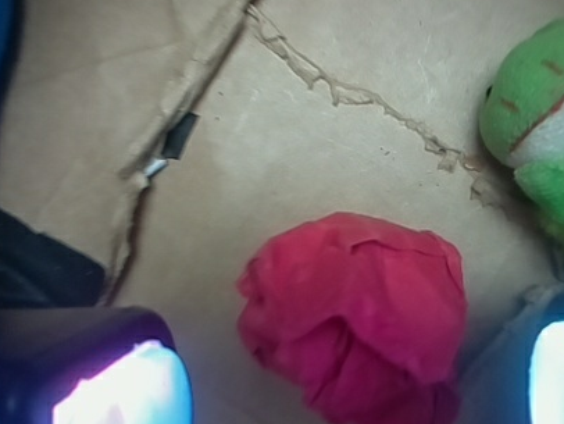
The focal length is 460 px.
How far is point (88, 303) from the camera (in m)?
0.122
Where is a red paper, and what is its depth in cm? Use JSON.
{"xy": [353, 313], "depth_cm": 7.7}
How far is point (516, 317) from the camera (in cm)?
11.8
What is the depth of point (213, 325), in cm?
12.3
